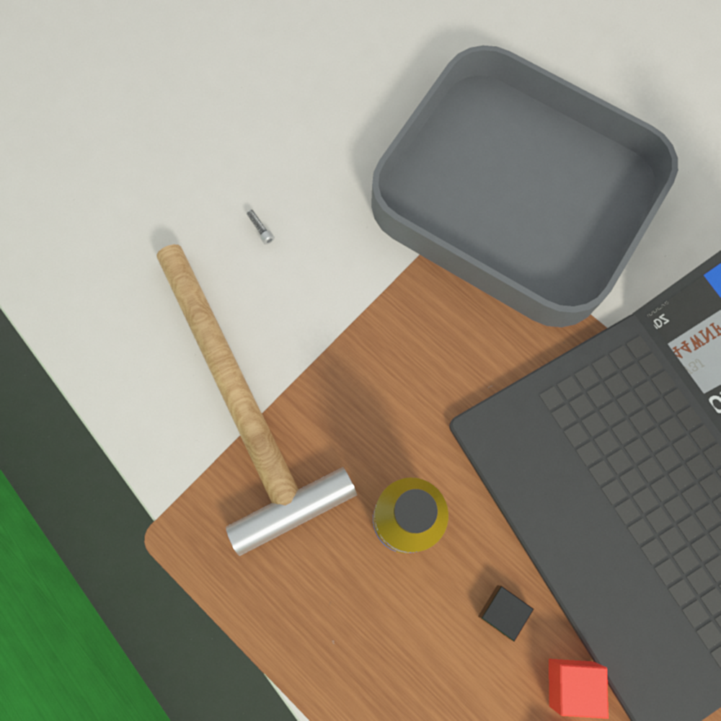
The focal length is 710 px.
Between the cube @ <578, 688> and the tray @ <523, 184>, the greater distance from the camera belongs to the tray.
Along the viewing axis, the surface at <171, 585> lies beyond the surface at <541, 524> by 65 cm.
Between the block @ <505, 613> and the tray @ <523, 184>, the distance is 40 cm.
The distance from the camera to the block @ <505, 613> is 57 cm.
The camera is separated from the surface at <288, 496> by 59 cm.
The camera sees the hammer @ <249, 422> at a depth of 61 cm.
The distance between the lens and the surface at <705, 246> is 68 cm.
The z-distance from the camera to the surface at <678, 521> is 60 cm.
